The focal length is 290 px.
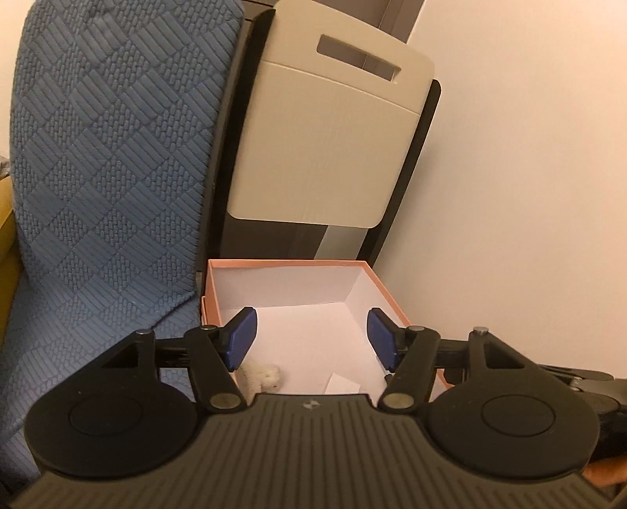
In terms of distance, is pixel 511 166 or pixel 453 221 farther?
pixel 453 221

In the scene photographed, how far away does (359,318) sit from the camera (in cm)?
57.9

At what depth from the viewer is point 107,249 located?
41.1 cm

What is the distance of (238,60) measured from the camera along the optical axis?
0.333 metres

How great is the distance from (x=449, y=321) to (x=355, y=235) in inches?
16.71

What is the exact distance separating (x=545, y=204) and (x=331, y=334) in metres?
0.466

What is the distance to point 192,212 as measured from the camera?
16.95 inches

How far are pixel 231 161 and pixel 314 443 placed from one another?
1.286ft

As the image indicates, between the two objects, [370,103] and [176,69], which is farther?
[370,103]

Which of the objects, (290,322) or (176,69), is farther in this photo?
(290,322)

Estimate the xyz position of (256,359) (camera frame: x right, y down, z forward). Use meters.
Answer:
(-0.084, 0.174, 0.431)

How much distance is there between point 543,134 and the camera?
14.83 inches

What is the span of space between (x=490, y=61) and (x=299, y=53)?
44.4cm

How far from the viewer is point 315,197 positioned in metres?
0.481

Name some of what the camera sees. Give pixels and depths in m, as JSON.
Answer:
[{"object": "white card", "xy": [345, 385], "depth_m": 0.439}, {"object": "blue quilted blanket", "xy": [110, 165], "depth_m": 0.345}]

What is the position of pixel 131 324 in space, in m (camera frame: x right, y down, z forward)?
(-0.305, 0.132, 0.425)

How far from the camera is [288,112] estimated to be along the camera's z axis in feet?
1.258

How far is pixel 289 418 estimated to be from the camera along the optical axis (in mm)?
56
